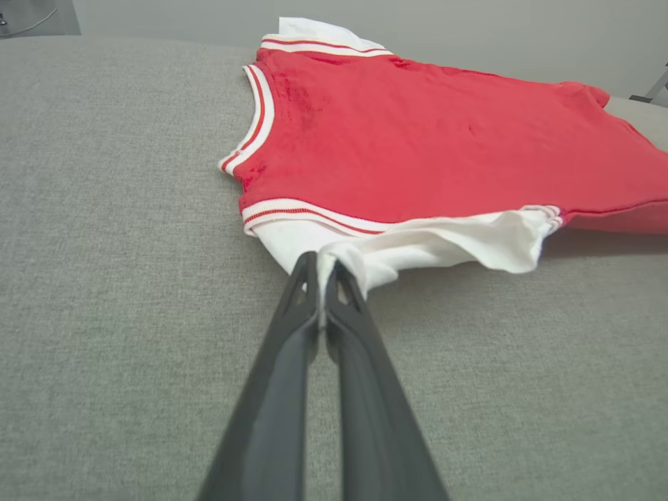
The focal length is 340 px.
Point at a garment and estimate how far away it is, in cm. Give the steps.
Location: (411, 164)
Edges: (248, 133), (667, 232)
Size in the image = √((667 − 248)² + (232 − 133)²) = 431 px
Physical size ≈ 33.4 cm
Depth = focal length × physical size ÷ size in the image = 340 × 33.4 ÷ 431 = 26.3 cm
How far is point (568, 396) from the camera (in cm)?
17.4
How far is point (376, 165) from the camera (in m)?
0.248
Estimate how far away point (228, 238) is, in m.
0.197
